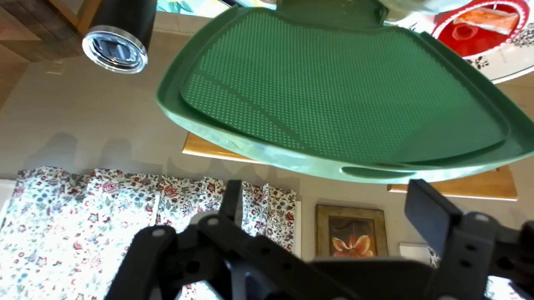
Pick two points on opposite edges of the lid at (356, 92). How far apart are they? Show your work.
True span ≈ 27.3 cm
Edge pixels: (157, 92), (501, 92)
Span in pixels = 501 - 157 = 344 px
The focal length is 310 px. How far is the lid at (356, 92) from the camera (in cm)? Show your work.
Distance = focal length * true span / span in pixels = 310 * 27.3 / 344 = 24.6 cm
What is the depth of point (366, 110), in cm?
23.8
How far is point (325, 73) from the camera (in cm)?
25.9
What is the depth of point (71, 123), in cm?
135.8
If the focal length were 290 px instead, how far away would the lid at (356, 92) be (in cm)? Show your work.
Distance = focal length * true span / span in pixels = 290 * 27.3 / 344 = 23.0 cm
